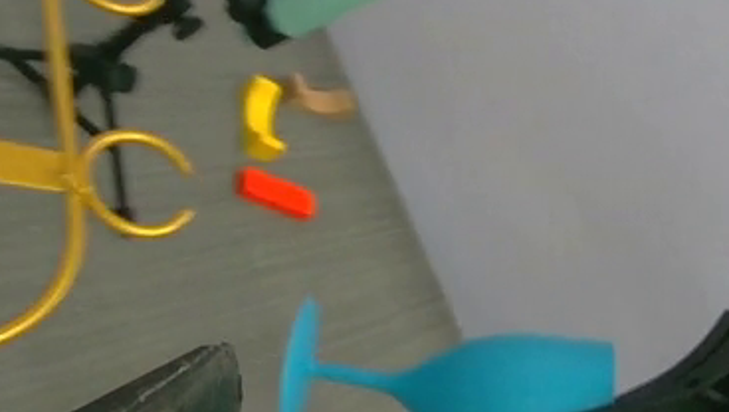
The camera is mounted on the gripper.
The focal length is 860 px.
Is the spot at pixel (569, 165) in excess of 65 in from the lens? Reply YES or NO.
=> NO
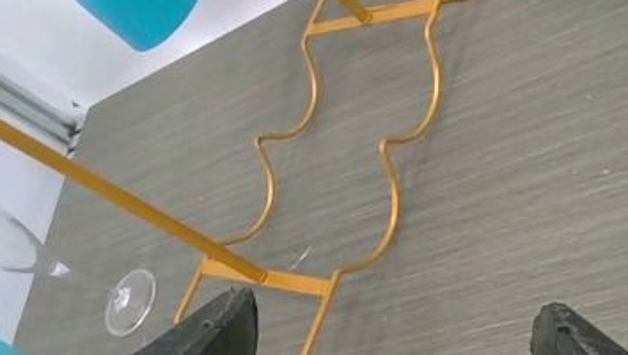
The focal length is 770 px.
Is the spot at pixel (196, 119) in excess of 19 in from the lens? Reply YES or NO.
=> YES
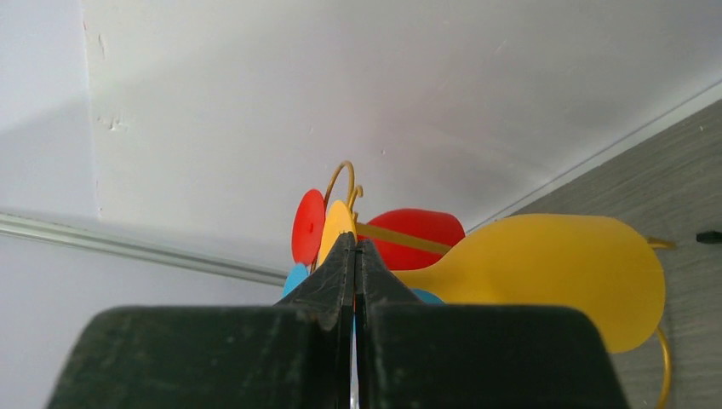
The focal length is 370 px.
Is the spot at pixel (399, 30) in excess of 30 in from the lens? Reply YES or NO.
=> NO
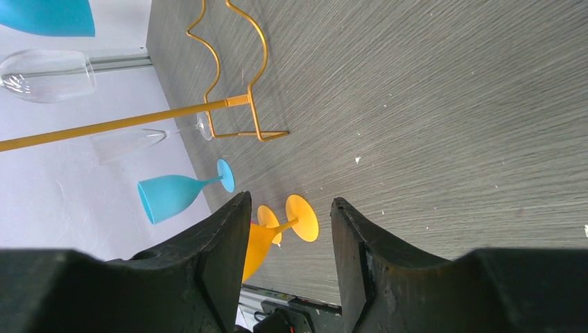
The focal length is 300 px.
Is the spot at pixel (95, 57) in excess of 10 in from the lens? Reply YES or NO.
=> YES
